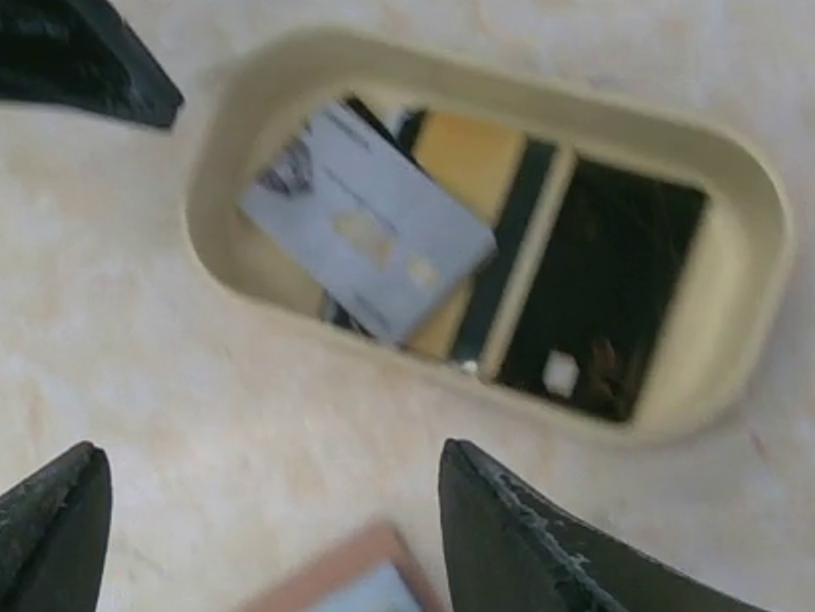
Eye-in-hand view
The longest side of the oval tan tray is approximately nineteen centimetres.
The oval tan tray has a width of eleven centimetres.
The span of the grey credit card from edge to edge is five centimetres.
